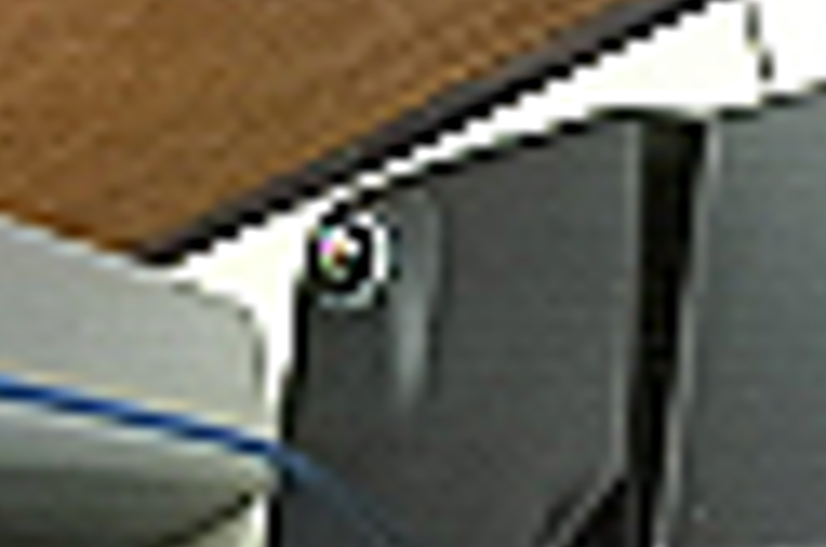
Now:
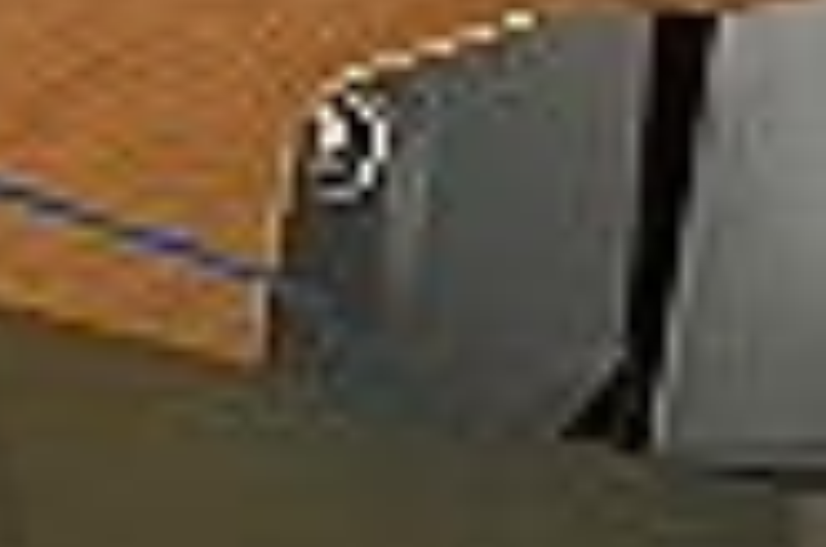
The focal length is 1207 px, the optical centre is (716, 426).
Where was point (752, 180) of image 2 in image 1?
[745, 286]
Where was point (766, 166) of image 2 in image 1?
[758, 272]
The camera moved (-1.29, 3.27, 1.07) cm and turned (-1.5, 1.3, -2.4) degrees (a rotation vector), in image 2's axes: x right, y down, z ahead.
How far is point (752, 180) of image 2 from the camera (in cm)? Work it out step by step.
In image 1: (745, 286)
Lens distortion: small
Corrected for the turn = (745, 286) rotated by (1.5, -1.3, 2.4) degrees = (724, 255)
Shift in y = 255 − 180 = 75 px
Pixels from centre = 255 − 426 = -171 px
Depth = (focal length × move down − pixels from centre × move ahead) ÷ shift = (1207 × 3.27 − (-171) × 1.07) ÷ 75 = (3946.89 − (-182.97)) ÷ 75 = 4129.86 ÷ 75 = 55.1 cm
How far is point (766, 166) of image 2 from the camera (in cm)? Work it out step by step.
In image 1: (758, 272)
Lens distortion: small
Corrected for the turn = (758, 272) rotated by (1.5, -1.3, 2.4) degrees = (738, 241)
Shift in y = 241 − 166 = 75 px
Pixels from centre = 241 − 426 = -185 px
Depth = (focal length × move down − pixels from centre × move ahead) ÷ shift = (1207 × 3.27 − (-185) × 1.07) ÷ 75 = (3946.89 − (-197.95)) ÷ 75 = 4144.84 ÷ 75 = 55.3 cm
